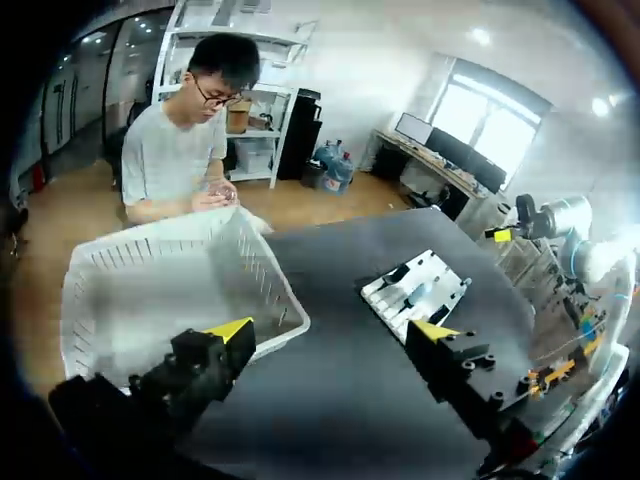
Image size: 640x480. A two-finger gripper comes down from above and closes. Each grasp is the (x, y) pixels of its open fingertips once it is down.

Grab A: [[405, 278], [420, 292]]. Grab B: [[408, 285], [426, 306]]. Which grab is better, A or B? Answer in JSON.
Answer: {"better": "B", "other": "finger_hits_object"}

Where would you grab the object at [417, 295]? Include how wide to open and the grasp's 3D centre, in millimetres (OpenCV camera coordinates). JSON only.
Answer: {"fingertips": [[406, 290], [421, 306]], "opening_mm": 42, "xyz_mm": [155, 98, 355]}

